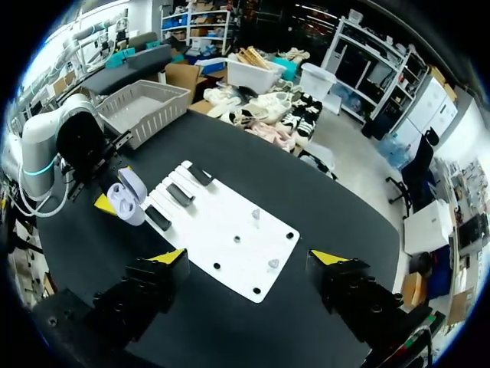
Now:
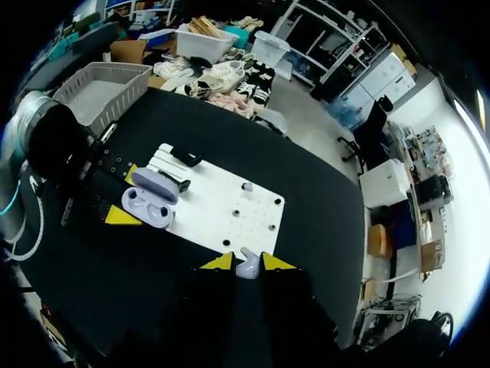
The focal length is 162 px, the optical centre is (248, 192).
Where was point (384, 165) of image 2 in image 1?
[429, 207]
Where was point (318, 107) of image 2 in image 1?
[368, 145]
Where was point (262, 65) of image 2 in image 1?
[309, 98]
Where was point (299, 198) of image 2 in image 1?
[319, 236]
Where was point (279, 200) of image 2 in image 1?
[291, 234]
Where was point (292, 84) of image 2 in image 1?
[342, 120]
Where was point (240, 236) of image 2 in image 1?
[234, 263]
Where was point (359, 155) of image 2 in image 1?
[406, 196]
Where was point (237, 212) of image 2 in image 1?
[238, 238]
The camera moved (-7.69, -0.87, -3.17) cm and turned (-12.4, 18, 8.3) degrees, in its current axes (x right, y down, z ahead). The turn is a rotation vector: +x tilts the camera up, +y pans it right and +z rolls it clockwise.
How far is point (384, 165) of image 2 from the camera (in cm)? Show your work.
Match in image 1: (429, 207)
Lens distortion: too large to triangulate
Depth ≈ 147.7 cm
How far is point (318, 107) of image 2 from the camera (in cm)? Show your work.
Match in image 1: (368, 145)
Lens distortion: too large to triangulate
Depth ≈ 229.4 cm
